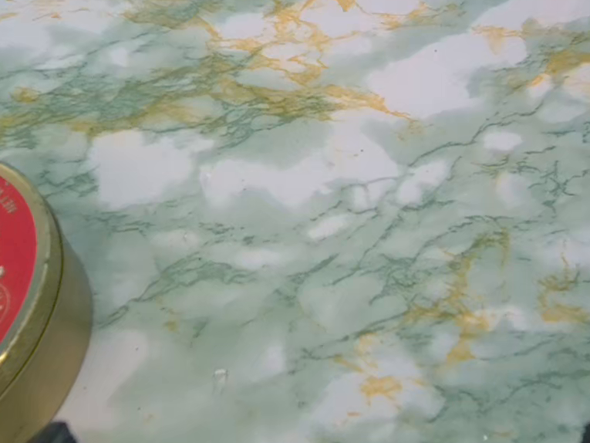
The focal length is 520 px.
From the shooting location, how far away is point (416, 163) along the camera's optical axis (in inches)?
8.79

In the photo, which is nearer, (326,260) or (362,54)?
(326,260)

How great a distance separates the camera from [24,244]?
160mm

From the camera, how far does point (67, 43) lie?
275 mm

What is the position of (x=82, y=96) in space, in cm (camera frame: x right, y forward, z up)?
(-10.2, 25.2, 5.9)

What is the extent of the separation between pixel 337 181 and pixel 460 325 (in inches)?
2.86

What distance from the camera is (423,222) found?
8.15 inches

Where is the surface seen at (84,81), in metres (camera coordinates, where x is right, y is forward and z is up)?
(-0.104, 0.258, 0.067)

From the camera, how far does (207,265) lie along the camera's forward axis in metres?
0.199

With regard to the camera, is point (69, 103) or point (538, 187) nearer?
point (538, 187)

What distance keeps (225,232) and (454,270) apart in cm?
8.8

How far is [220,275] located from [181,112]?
8.6 cm

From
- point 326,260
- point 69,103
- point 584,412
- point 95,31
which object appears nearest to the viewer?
point 584,412

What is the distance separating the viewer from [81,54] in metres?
0.269

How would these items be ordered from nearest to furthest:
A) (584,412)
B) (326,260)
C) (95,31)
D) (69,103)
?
(584,412)
(326,260)
(69,103)
(95,31)

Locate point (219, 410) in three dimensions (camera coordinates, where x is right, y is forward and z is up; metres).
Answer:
(-0.023, 0.172, -0.054)

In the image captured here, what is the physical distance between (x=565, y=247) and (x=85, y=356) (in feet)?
0.584

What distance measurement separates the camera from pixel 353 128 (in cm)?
23.6

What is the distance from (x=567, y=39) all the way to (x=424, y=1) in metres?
0.081

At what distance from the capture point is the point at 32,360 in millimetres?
151

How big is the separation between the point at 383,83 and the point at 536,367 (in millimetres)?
139

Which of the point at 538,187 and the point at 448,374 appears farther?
the point at 538,187

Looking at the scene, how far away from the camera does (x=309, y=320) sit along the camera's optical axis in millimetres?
187
